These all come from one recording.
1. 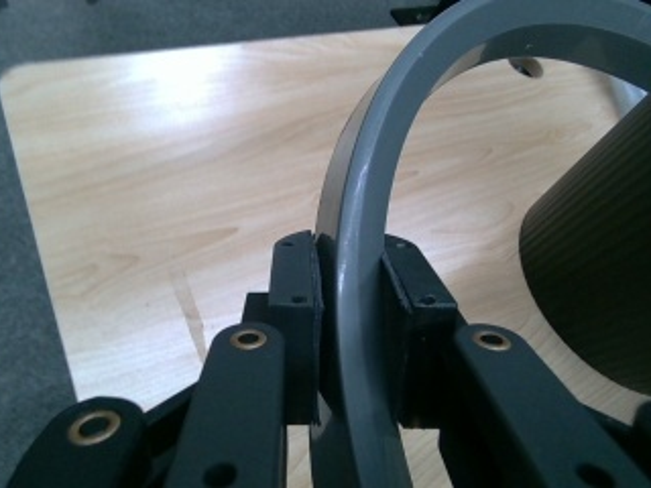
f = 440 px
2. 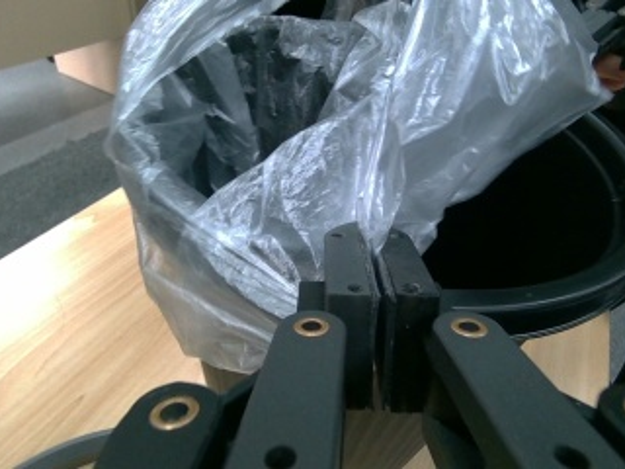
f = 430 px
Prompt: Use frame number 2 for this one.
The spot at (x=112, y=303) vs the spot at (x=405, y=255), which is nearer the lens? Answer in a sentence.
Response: Measured from the camera, the closer of the spot at (x=112, y=303) and the spot at (x=405, y=255) is the spot at (x=405, y=255).

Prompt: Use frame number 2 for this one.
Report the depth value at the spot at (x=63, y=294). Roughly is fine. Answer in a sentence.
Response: The z-distance from the camera to the spot at (x=63, y=294) is 17 inches.

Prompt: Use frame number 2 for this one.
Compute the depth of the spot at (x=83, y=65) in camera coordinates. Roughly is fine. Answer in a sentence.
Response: Relative to the camera, the spot at (x=83, y=65) sits at a depth of 82 inches.

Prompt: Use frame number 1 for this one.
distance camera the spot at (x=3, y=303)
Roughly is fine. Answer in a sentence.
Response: Along the camera's viewing axis, the spot at (x=3, y=303) is 33 inches out.

